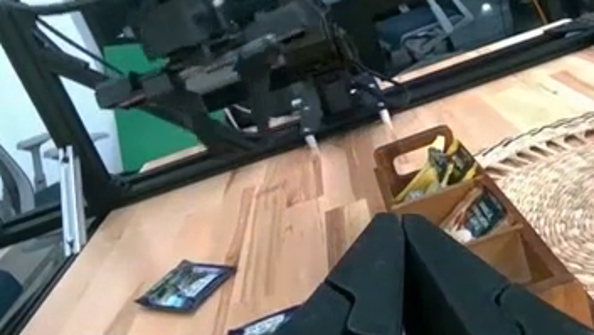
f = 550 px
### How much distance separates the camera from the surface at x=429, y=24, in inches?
Roughly 134.0 inches.

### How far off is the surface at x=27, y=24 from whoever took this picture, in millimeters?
Around 711 millimeters.

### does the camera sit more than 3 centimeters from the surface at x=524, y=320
Yes.

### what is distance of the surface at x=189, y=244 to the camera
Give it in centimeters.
Its depth is about 61.0 centimeters.

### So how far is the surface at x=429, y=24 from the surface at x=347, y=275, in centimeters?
About 355.9 centimeters.

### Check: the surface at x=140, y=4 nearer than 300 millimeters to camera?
No.

